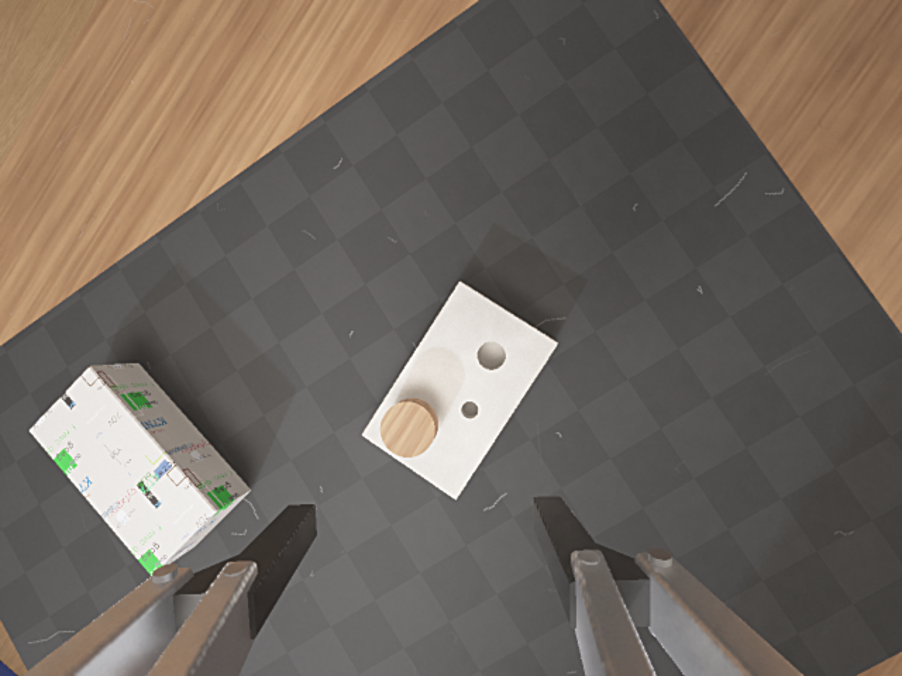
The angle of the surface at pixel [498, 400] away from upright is 90°.
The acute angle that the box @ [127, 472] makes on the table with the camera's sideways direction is 46°.
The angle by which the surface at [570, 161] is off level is 0°.
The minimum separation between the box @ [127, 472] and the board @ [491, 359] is 8 centimetres.
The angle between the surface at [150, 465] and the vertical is 90°.
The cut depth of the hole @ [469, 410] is 1 centimetre.
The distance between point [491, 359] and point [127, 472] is 21 centimetres.
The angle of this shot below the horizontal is 84°.
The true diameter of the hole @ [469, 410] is 1 centimetre.
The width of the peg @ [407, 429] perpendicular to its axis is 3 centimetres.
